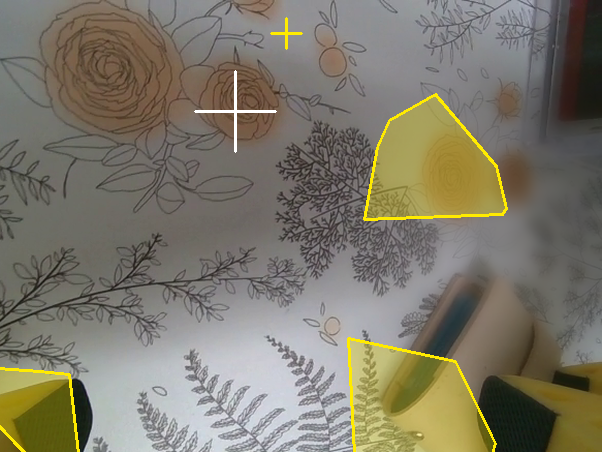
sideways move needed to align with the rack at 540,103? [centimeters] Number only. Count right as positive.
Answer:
13.4
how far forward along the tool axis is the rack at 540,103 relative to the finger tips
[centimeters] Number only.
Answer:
14.8
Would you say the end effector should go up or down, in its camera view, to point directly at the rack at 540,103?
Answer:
up
